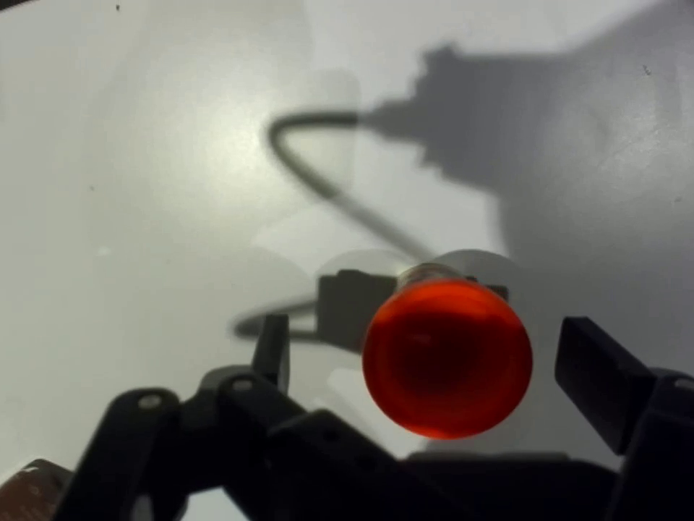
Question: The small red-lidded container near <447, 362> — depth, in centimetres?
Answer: ~17cm.

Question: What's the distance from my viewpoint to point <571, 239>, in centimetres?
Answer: ~21cm.

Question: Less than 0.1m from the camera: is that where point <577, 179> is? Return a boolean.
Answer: False

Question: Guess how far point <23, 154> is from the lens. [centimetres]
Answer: ~21cm.

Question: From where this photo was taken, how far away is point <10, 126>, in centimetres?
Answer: ~21cm.

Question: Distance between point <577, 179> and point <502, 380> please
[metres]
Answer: ~0.09m.

